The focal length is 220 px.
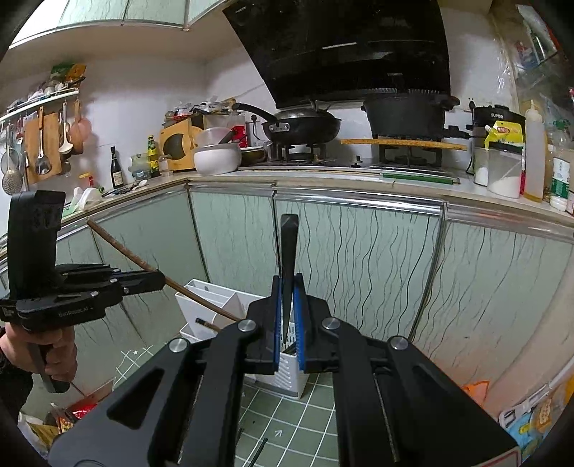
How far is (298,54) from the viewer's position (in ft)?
2.506

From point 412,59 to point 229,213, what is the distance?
939mm

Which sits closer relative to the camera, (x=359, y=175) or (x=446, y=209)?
(x=446, y=209)

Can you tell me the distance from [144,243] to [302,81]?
3.311 feet

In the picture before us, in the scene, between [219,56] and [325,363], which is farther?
[219,56]

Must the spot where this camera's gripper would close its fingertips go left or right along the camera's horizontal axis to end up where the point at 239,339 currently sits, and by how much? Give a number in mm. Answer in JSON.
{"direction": "left", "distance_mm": 18}

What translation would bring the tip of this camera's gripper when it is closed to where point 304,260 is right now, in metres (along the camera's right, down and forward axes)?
(0.057, 0.053, 0.513)

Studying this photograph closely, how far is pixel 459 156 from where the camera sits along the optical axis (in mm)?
677

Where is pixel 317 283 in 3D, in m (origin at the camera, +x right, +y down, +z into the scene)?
(0.098, 0.160, 0.645)

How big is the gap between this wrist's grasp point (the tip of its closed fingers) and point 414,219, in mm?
412

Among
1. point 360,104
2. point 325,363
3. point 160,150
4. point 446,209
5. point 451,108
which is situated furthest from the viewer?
point 160,150

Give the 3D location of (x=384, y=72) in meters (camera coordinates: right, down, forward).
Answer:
(0.418, -0.659, 0.681)

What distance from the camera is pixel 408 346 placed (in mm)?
63

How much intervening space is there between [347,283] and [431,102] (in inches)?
23.60

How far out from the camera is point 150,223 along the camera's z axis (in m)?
0.748

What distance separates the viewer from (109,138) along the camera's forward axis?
2.949 feet

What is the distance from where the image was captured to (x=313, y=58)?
2.501 ft

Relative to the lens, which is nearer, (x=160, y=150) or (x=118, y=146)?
(x=118, y=146)

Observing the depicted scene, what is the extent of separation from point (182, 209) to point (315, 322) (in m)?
0.909

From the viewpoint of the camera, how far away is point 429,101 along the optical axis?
0.469 metres

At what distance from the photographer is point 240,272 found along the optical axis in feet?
2.779

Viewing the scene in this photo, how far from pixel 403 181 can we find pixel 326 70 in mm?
717

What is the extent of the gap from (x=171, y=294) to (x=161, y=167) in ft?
2.358

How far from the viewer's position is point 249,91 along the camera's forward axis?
1194 millimetres

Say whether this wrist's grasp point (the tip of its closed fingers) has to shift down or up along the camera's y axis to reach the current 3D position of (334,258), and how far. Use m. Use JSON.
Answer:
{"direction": "down", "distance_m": 0.041}

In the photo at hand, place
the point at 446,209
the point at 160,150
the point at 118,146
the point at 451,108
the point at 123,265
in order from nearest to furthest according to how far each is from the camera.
the point at 446,209 → the point at 451,108 → the point at 123,265 → the point at 118,146 → the point at 160,150

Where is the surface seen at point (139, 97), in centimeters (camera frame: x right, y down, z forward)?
(-92.3, -83.4, 98.2)
